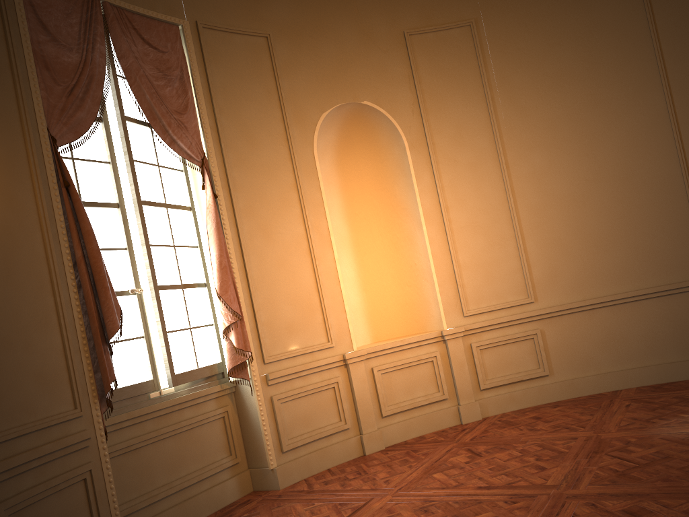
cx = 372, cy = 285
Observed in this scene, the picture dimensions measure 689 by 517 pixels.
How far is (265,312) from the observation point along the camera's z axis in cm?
482

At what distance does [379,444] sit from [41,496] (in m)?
2.82

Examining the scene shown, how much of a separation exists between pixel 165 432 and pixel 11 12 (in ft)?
9.13

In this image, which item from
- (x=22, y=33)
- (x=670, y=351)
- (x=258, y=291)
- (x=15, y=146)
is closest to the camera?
(x=15, y=146)

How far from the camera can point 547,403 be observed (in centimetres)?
568

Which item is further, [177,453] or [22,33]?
[177,453]

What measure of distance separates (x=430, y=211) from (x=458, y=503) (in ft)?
9.66

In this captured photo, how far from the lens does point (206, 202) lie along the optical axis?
461 centimetres

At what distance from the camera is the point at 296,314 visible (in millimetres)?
5005

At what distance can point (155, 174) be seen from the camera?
446 centimetres

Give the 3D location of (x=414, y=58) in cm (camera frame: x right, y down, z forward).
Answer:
(41, -221, 578)

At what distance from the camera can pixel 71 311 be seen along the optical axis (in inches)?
136

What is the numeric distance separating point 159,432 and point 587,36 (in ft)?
16.8

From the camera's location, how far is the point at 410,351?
5514 mm

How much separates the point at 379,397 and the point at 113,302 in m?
2.53

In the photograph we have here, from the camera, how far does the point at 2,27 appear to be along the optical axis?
3409mm

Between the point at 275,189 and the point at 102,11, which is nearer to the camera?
the point at 102,11

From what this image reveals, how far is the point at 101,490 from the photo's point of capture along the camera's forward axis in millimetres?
3406

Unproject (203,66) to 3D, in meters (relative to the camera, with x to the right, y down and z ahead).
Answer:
(-1.36, -1.76, 4.80)

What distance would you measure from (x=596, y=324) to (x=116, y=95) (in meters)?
4.55

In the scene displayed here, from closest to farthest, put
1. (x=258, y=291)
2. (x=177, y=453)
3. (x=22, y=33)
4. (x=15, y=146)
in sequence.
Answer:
(x=15, y=146)
(x=22, y=33)
(x=177, y=453)
(x=258, y=291)

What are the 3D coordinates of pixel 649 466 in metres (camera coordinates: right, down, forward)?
(1.62, 1.05, 3.48)

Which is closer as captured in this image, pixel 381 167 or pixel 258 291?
pixel 258 291
